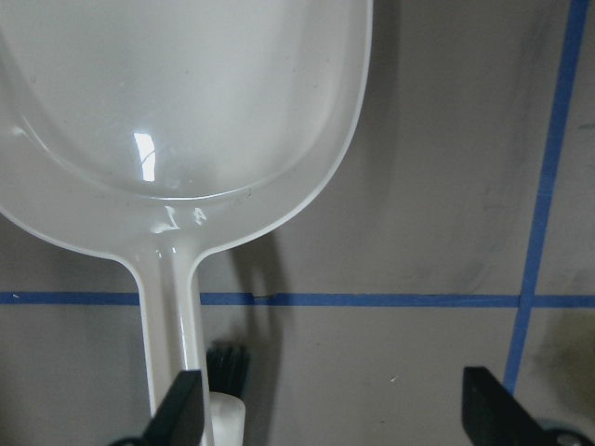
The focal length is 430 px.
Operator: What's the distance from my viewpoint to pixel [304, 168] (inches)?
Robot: 9.6 inches.
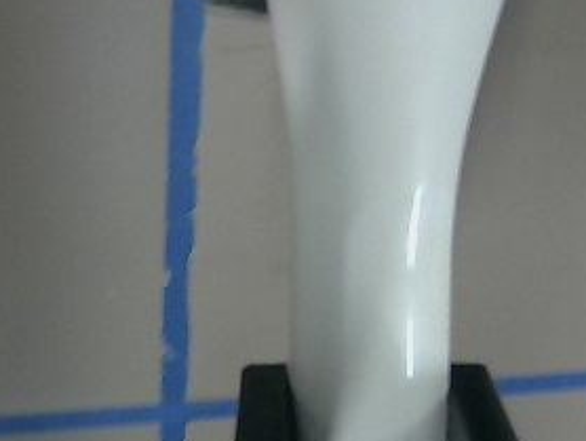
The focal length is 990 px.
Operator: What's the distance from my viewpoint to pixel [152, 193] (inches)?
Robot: 12.3 inches.
